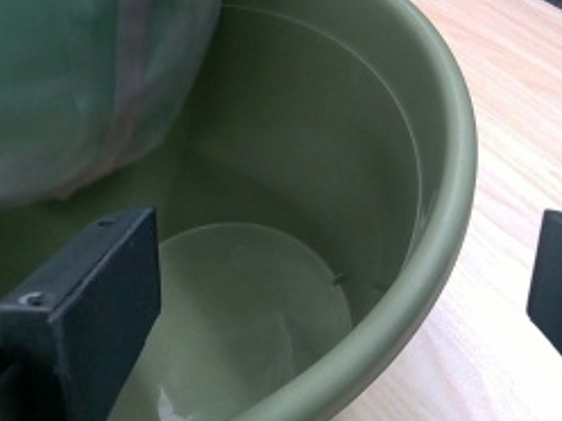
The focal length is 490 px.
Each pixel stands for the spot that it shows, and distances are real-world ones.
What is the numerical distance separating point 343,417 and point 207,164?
16.5 cm

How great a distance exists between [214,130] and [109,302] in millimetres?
204

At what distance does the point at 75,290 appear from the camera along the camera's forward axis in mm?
69

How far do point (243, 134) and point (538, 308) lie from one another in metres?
0.197

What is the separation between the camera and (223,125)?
0.270 metres

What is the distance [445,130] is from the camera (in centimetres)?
14.2

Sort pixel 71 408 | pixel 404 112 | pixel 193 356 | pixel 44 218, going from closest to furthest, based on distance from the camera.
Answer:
pixel 71 408 < pixel 404 112 < pixel 44 218 < pixel 193 356

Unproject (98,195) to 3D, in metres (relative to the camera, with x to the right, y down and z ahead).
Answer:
(-0.100, -0.008, 0.273)

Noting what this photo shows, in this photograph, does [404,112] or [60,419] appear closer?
[60,419]

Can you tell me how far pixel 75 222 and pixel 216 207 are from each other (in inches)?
3.21

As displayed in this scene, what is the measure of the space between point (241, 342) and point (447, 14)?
15.52 inches

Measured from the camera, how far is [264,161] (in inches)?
10.79

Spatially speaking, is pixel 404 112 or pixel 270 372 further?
pixel 270 372

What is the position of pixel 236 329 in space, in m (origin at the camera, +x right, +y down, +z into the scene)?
(-0.025, 0.067, 0.282)

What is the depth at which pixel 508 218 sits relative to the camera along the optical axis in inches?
13.73

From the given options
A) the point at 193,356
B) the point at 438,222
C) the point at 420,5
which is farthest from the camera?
the point at 420,5

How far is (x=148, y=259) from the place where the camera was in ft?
0.309

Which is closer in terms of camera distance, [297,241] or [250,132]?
[250,132]

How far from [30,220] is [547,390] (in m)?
0.295

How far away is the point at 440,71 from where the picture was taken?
5.94 inches

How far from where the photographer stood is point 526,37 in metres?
0.461

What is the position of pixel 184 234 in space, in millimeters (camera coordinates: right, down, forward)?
(-61, 15, 315)

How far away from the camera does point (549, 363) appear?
0.951 ft
